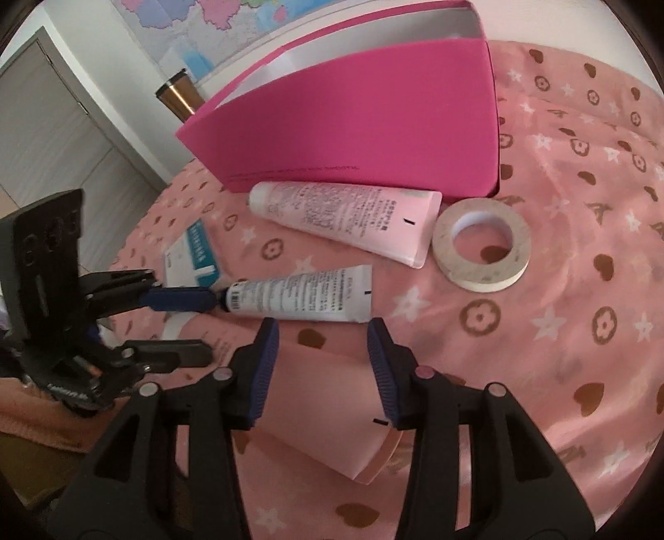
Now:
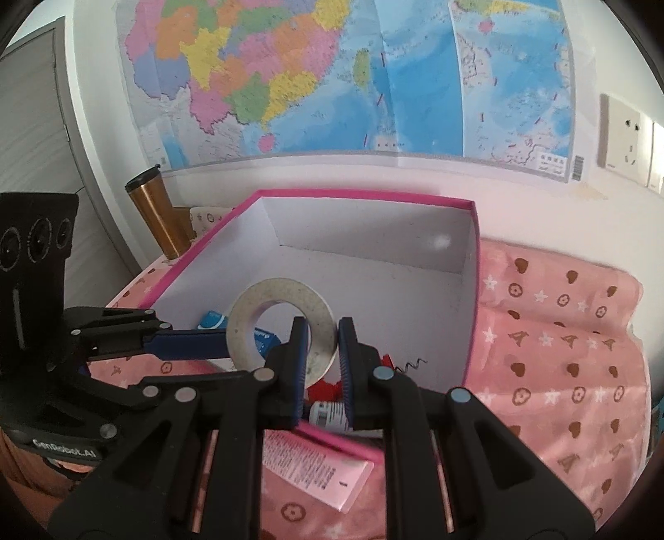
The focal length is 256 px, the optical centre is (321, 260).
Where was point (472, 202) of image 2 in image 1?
[467, 2]
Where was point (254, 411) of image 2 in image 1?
on the gripper
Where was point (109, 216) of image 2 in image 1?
[144, 164]
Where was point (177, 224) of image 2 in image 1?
hidden
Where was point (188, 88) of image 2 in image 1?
[197, 4]
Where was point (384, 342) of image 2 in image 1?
hidden
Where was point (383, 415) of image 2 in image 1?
on the gripper
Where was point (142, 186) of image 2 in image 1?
[171, 87]
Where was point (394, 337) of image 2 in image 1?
hidden
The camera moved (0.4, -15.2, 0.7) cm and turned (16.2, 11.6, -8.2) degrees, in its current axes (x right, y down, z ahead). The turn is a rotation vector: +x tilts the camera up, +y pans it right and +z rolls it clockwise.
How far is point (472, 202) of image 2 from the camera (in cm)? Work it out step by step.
Match in image 1: (467, 2)
Lens distortion: too large to triangulate
Depth ≈ 22.1 cm
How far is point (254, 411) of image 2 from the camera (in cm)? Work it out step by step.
Match in image 1: it moves with the camera, so can't triangulate
Depth ≈ 6.1 cm
